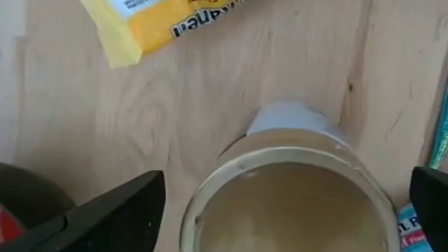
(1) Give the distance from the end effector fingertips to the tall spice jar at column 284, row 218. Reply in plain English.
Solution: It measures 0.02 meters.
